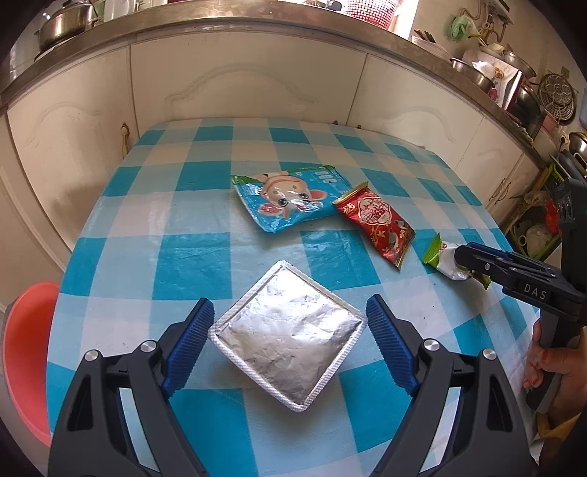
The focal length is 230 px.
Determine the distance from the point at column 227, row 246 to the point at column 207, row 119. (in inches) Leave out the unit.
10.9

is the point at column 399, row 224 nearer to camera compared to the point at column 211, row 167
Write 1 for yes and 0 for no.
1

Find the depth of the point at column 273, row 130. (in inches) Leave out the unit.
12.6

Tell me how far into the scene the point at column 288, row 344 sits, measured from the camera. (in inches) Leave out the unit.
4.0

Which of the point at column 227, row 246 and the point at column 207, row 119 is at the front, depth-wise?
point at column 227, row 246

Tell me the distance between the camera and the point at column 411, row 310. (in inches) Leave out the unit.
6.0

